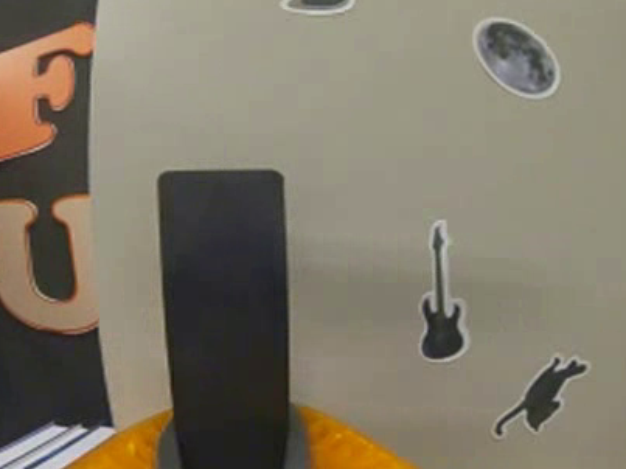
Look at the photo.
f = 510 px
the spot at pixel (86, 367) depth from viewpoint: 32 inches
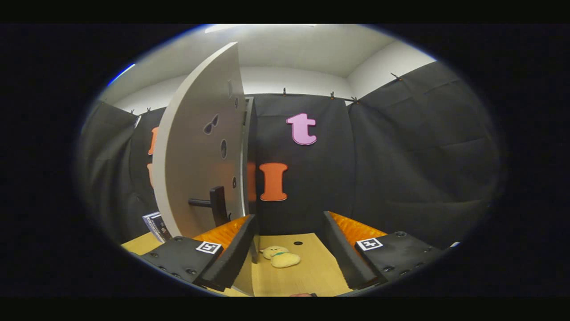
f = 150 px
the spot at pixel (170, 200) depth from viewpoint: 4 inches
